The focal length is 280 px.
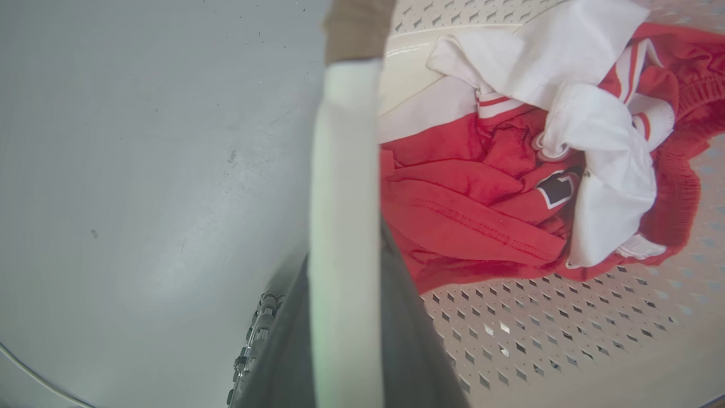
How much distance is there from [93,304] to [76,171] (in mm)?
215

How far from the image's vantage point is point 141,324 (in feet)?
1.456

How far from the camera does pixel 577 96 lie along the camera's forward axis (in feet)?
0.556

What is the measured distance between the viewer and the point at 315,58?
0.392 meters

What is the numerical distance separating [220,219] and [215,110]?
0.530 ft

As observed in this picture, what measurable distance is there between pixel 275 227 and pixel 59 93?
0.359 meters

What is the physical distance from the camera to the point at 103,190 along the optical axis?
409 millimetres

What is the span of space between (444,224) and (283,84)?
31.7 cm

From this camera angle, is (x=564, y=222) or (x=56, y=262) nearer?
(x=564, y=222)

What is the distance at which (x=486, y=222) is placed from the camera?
0.203 metres

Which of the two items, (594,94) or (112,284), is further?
(112,284)

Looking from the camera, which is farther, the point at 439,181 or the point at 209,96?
the point at 209,96

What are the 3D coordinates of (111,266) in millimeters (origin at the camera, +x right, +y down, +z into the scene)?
(-398, 113, 428)

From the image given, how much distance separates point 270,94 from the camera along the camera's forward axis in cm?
40.0

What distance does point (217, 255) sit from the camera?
0.429 metres

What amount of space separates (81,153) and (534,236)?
582mm

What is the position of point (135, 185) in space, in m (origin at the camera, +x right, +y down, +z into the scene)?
(-0.344, -0.017, 0.413)

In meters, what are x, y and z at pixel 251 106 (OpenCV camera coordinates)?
(-0.159, -0.130, 0.403)

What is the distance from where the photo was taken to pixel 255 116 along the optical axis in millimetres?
406

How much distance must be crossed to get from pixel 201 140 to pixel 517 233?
16.75 inches

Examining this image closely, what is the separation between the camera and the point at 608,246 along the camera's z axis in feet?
0.640
